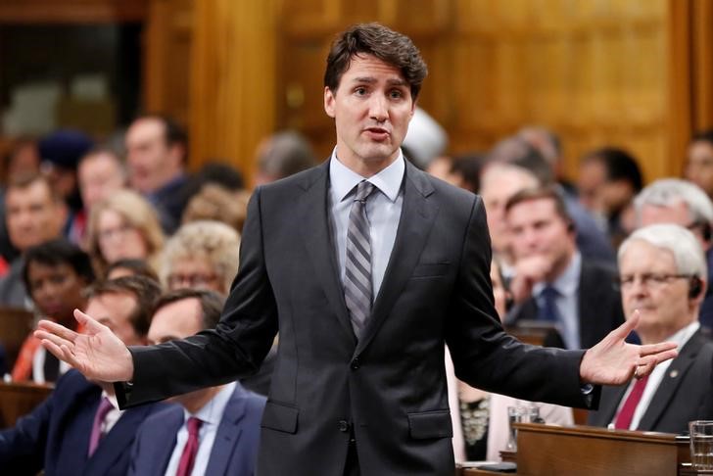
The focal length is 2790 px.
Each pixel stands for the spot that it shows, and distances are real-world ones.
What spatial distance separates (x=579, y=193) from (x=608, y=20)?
2716 mm

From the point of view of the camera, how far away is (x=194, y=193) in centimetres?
1455

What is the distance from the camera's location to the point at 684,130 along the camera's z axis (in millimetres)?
14687

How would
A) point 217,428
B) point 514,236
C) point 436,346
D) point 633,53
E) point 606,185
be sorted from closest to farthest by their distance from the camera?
point 436,346 < point 217,428 < point 514,236 < point 606,185 < point 633,53

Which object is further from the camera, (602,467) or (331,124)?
(331,124)

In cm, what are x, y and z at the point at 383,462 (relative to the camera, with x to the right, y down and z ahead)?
(5, 43, 534)

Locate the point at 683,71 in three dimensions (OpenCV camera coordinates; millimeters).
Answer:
(1711, -869, 14625)

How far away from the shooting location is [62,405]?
837 centimetres

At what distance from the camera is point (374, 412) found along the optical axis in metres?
5.34

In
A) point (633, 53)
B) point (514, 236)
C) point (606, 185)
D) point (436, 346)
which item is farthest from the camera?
point (633, 53)

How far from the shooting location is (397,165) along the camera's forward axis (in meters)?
5.65

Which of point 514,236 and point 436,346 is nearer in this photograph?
point 436,346

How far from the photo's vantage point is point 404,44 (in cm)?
552

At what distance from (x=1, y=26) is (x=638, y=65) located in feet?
16.7

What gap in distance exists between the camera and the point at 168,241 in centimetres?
1105

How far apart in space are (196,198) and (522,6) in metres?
7.06

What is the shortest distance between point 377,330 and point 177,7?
50.2 ft

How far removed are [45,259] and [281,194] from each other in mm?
5740

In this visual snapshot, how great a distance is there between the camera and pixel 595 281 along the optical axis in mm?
11336

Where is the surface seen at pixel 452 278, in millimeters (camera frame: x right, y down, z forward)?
(190, 80, 5496)

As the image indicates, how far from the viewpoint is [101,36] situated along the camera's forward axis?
21250mm

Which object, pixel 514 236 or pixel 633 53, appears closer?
pixel 514 236

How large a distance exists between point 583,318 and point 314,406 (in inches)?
235
